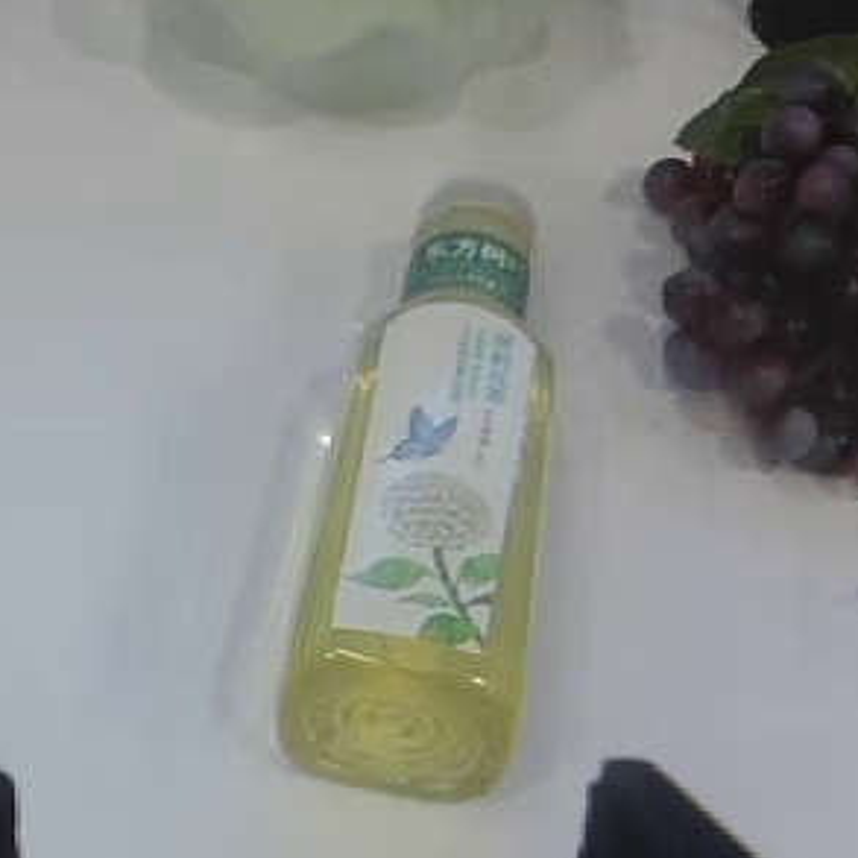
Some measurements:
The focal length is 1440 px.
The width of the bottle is 6 centimetres.
